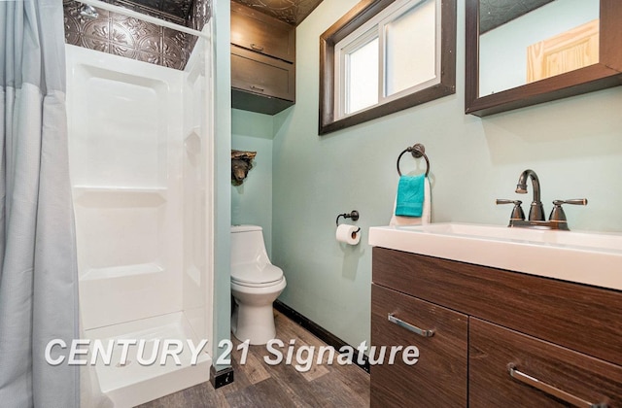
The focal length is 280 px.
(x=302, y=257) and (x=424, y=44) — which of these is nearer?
(x=424, y=44)

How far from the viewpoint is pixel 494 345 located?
0.66 m

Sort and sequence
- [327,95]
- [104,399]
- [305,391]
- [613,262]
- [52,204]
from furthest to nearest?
[327,95], [305,391], [104,399], [52,204], [613,262]

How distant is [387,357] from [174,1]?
104 inches

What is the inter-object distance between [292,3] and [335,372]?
95.1 inches

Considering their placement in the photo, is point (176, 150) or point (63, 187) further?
point (176, 150)

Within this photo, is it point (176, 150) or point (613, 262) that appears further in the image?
point (176, 150)

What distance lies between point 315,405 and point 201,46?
1.99m

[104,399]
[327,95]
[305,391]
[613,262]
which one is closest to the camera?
[613,262]

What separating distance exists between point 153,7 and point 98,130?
105 centimetres

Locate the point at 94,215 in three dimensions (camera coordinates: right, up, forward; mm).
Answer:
(-1454, -75, 1880)

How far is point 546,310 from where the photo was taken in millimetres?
576

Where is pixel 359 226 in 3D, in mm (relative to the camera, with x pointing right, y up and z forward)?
(287, -136, 1665)

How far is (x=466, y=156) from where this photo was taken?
3.85 ft

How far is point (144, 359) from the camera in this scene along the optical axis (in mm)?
1598

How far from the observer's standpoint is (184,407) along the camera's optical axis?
1328 mm

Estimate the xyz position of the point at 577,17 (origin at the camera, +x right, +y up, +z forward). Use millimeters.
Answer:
(830, 582, 870)

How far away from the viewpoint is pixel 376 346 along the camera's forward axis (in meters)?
0.97

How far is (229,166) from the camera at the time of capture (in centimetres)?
150

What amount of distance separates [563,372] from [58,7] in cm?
178

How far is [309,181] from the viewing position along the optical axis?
6.88 ft

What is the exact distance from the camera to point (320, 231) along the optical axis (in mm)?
1988

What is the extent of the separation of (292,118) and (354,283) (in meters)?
1.39
